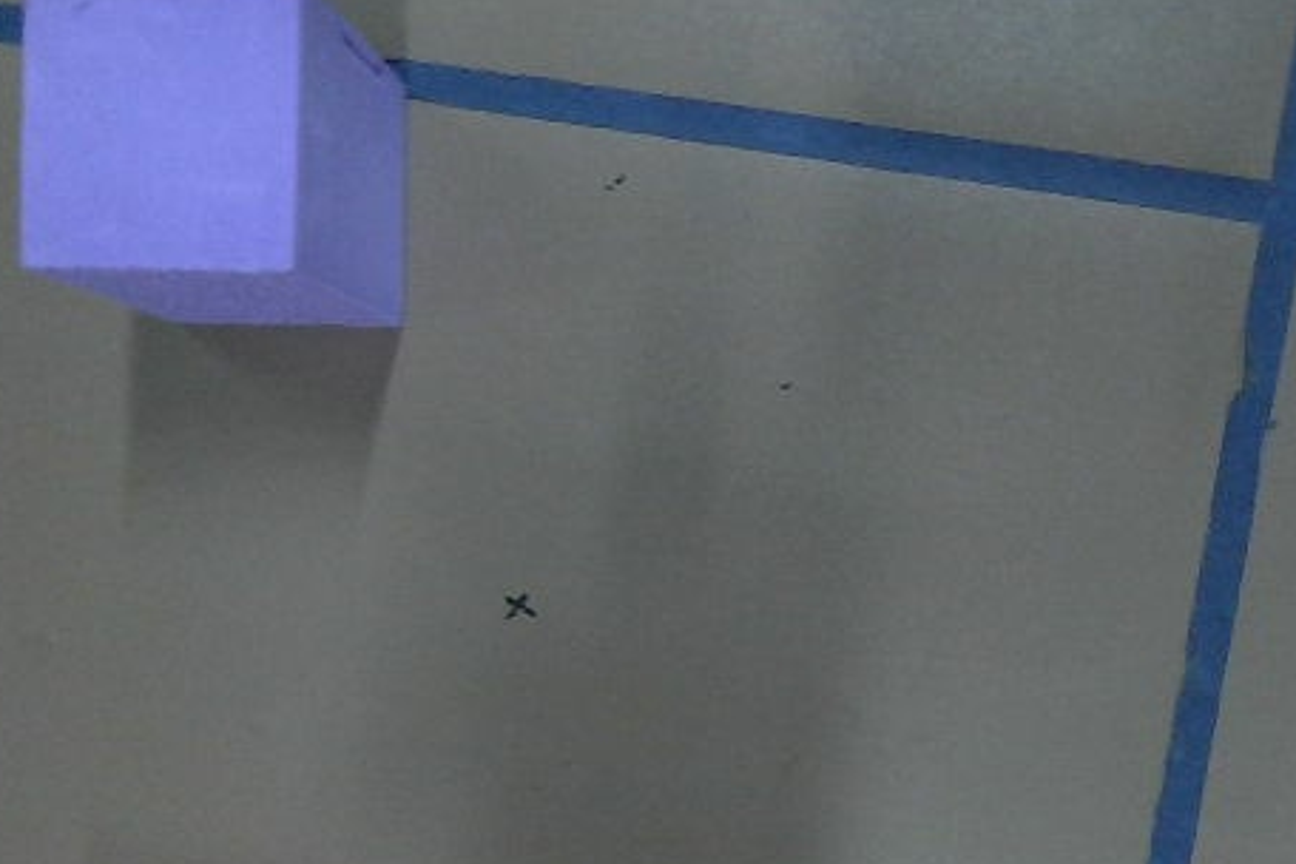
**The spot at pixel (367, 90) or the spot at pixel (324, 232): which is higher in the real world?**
the spot at pixel (324, 232)

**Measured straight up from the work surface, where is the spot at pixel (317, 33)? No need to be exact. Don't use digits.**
five centimetres

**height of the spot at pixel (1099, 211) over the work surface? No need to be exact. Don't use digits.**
zero centimetres

